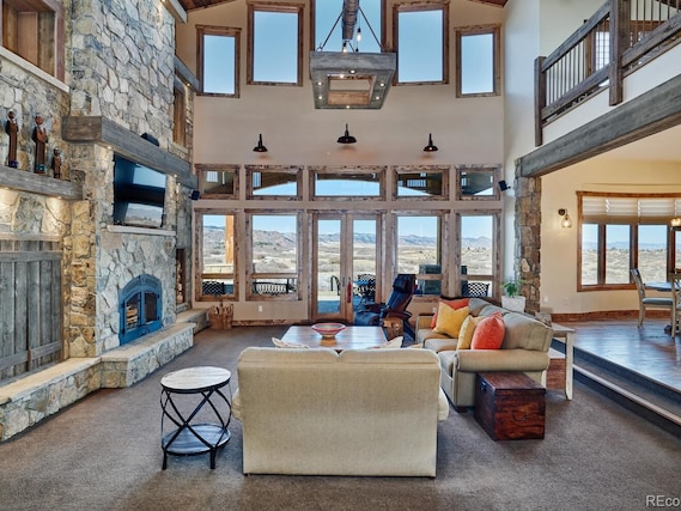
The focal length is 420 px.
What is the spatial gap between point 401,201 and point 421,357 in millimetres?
5835

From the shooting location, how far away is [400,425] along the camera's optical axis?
2.65m

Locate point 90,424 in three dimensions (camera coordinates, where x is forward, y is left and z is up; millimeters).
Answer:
(3558, 2142, -1445)

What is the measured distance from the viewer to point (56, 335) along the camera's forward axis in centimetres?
421

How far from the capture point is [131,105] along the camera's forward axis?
16.6 feet

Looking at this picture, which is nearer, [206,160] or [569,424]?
[569,424]

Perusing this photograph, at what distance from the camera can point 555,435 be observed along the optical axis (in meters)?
3.36

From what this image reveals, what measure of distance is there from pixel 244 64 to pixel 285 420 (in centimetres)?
731

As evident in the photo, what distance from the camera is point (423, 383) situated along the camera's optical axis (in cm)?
258

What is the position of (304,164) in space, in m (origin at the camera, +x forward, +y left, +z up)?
(8.07, 0.70, 1.77)

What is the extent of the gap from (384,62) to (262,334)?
4.83 meters

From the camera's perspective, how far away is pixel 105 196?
4.52 metres

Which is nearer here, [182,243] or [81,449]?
[81,449]

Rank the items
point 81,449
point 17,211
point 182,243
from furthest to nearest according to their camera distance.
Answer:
1. point 182,243
2. point 17,211
3. point 81,449

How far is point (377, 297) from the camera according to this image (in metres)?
8.21

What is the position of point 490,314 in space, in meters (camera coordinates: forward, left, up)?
(4.42, -1.59, -0.62)

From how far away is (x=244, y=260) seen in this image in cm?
804

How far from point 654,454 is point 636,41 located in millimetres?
4365

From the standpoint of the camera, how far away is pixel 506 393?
324 cm

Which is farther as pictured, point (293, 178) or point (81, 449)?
point (293, 178)

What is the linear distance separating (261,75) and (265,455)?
286 inches

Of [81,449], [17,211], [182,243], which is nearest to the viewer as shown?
[81,449]

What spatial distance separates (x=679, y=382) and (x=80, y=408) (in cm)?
560
